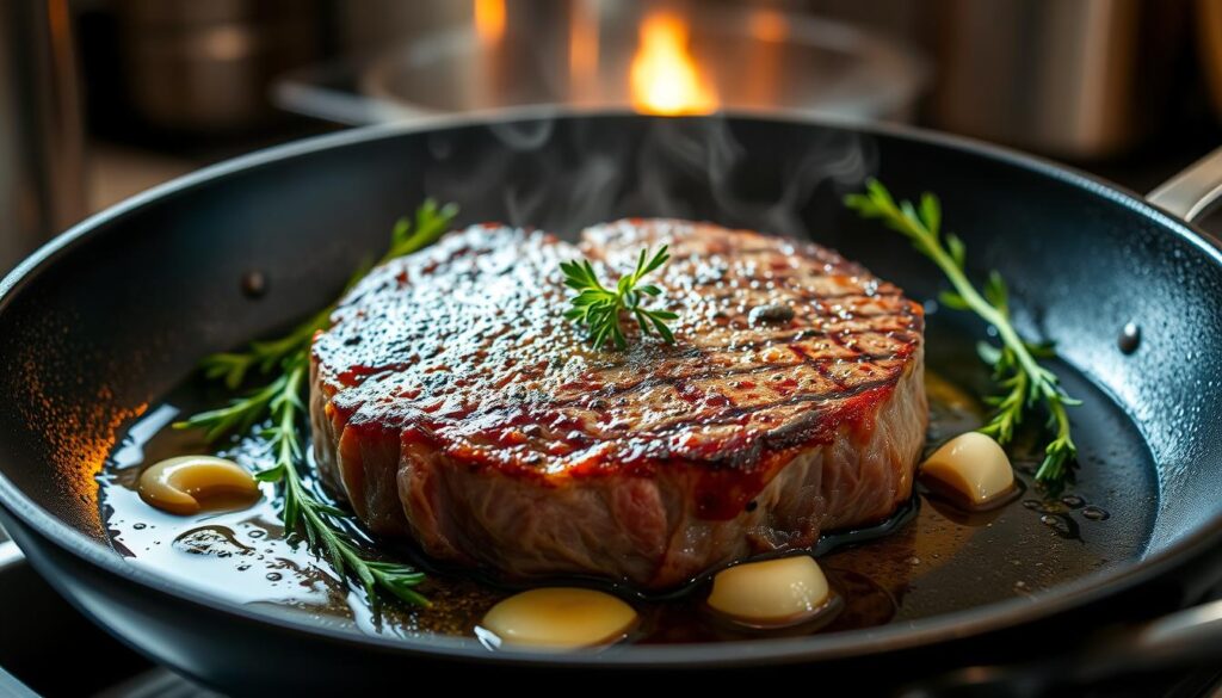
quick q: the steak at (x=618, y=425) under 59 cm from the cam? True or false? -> true
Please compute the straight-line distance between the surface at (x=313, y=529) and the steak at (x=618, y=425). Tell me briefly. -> Close to 6.7 cm.
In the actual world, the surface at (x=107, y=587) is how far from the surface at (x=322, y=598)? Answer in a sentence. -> I'd say 5.9 cm.
